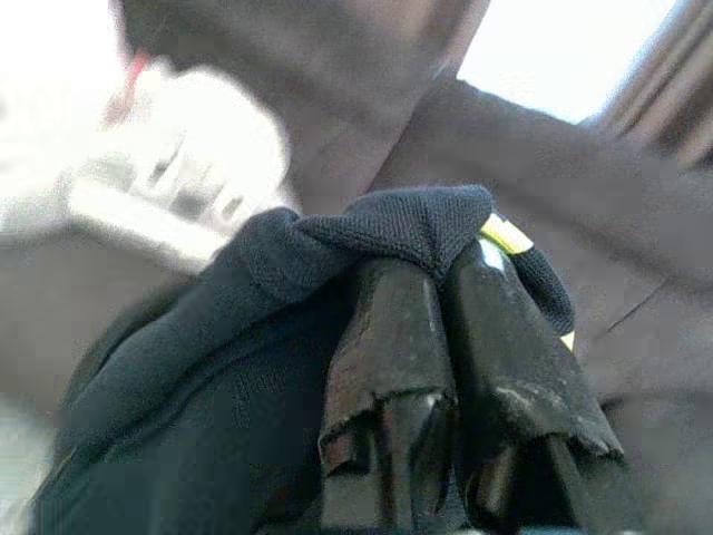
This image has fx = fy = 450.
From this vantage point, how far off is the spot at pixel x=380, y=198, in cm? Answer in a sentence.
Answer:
I'd say 8.9 centimeters.
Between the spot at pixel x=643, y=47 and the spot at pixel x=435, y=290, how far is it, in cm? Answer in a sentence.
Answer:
I get 114.1 centimeters.
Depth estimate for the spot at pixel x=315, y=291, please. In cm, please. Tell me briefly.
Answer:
Somewhere near 9.4 centimeters.
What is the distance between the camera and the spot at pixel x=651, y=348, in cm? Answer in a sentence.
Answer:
The depth is 89.2 centimeters.
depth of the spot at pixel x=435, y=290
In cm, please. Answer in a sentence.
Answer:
Its depth is about 7.2 centimeters.
